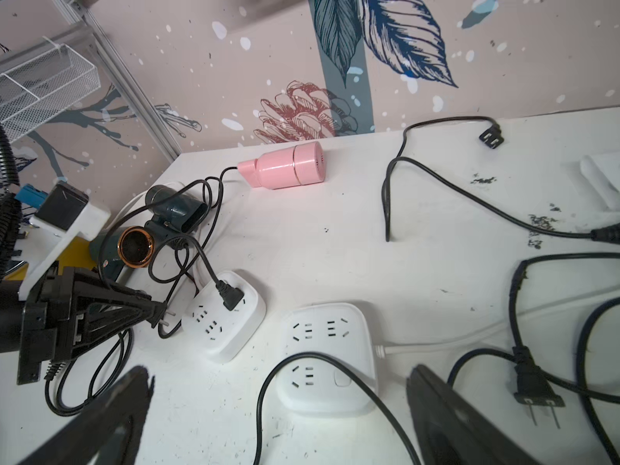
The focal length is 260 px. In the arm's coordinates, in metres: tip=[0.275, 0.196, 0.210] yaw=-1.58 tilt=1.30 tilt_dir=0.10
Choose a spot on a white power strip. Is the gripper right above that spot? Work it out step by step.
White power strip: at (220, 330)
Spot straight below the gripper: (364, 463)
Error right in the image ≈ -0.145 m
Error up in the image ≈ 0.123 m
Image right, in the arm's axes = (cos(yaw), sin(yaw)) = (cos(-1.58), sin(-1.58)) = (-0.009, -1.000)
Image up, in the arm's axes = (-sin(yaw), cos(yaw)) = (1.000, -0.009)
Move = error right · image right + error up · image up = -0.145 · (-0.009, -1.000) + 0.123 · (1.000, -0.009) = (0.124, 0.144) m
New position = tip + move = (0.275, 0.196) + (0.124, 0.144) = (0.399, 0.340) m
Distance to move = √(0.124² + 0.144²) = 0.190 m
Lined up (within 0.02 m)? 0.190 ≥ 0.02, so no
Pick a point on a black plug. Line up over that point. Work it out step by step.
Black plug: at (230, 294)
Spot straight below the gripper: (364, 463)
Error right in the image ≈ -0.130 m
Error up in the image ≈ 0.161 m
Image right, in the arm's axes = (cos(yaw), sin(yaw)) = (cos(-1.58), sin(-1.58)) = (-0.009, -1.000)
Image up, in the arm's axes = (-sin(yaw), cos(yaw)) = (1.000, -0.009)
Move = error right · image right + error up · image up = -0.130 · (-0.009, -1.000) + 0.161 · (1.000, -0.009) = (0.162, 0.129) m
New position = tip + move = (0.275, 0.196) + (0.162, 0.129) = (0.437, 0.325) m
Distance to move = √(0.162² + 0.129²) = 0.207 m
Already lined up (within 0.02 m)? 0.207 ≥ 0.02, so no
